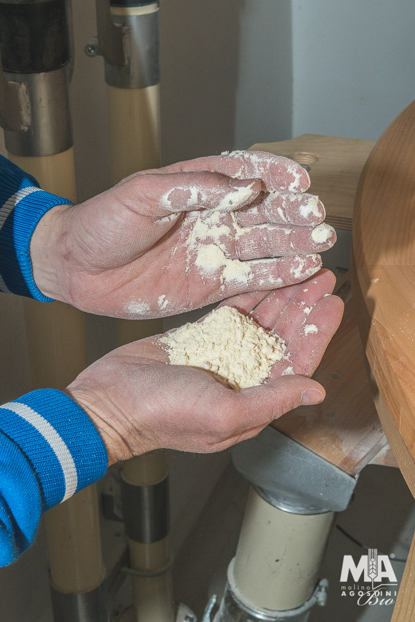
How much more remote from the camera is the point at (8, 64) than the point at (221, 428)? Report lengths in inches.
3.4 inches.
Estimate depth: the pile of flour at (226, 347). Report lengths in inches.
24.3 inches.
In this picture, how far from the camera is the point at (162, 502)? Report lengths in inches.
36.0 inches.
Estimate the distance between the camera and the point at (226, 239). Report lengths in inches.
25.2 inches.
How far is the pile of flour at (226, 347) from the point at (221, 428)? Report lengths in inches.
3.3 inches.
